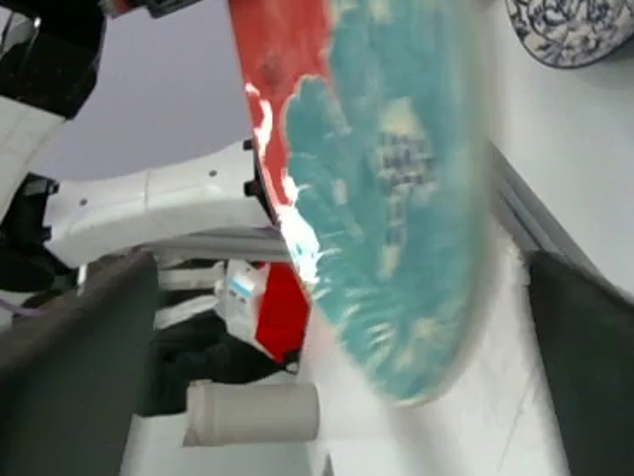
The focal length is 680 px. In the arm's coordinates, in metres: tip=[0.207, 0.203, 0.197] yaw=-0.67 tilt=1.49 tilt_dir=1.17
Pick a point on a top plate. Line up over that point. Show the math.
Top plate: pixel (350, 26)
Going straight down, the gripper lands at: (462, 271)
Error right in the picture ≈ -0.016 m
Error up in the picture ≈ 0.077 m
Picture right, in the arm's axes = (cos(yaw), sin(yaw)) = (cos(-0.67), sin(-0.67)) = (0.784, -0.621)
Picture up, in the arm's axes = (-sin(yaw), cos(yaw)) = (0.621, 0.784)
Move = error right × picture right + error up × picture up = -0.016 × (0.784, -0.621) + 0.077 × (0.621, 0.784) = (0.035, 0.070) m
New position = tip + move = (0.207, 0.203) + (0.035, 0.070) = (0.242, 0.273) m
Distance to move = √(0.035² + 0.070²) = 0.078 m
Lined up to begin with (within 0.02 m)? 0.078 ≥ 0.02, so no
